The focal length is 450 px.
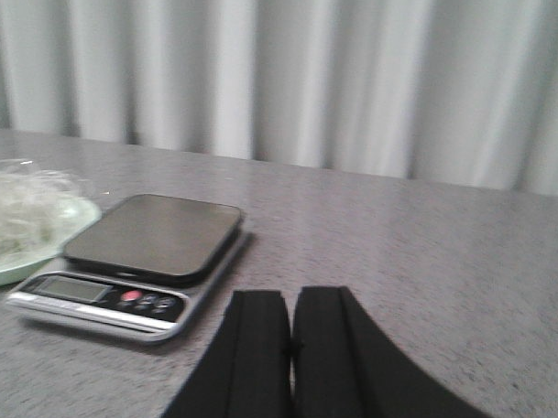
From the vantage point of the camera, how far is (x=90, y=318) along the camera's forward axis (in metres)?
0.35

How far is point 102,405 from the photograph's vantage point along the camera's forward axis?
304 mm

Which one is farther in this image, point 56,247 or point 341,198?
point 341,198

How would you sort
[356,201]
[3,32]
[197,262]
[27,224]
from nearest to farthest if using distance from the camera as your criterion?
[197,262] < [27,224] < [356,201] < [3,32]

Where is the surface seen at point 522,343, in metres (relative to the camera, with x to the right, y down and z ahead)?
(0.202, 0.111, 0.379)

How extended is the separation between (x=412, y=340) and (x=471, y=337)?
5.2cm

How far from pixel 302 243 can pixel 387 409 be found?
447mm

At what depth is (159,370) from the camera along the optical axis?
1.096 ft

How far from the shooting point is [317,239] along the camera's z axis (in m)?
0.53

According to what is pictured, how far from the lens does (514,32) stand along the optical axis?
24.74 inches

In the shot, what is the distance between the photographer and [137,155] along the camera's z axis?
75.3cm

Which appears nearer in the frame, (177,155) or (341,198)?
(341,198)

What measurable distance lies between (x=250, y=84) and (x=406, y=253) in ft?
1.27

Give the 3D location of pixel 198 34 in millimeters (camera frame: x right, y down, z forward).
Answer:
(-134, -290, 746)

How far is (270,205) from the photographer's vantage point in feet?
1.98

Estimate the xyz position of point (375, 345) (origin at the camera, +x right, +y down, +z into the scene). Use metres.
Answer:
(0.017, 0.025, 0.082)

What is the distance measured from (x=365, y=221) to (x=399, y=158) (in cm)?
20.3

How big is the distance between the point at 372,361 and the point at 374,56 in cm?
67.5

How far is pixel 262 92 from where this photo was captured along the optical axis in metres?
0.75

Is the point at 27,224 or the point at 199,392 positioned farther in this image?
the point at 27,224

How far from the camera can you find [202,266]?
40.1cm

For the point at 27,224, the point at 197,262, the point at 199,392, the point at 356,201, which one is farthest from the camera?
the point at 356,201

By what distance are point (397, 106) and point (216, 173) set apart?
29.8cm
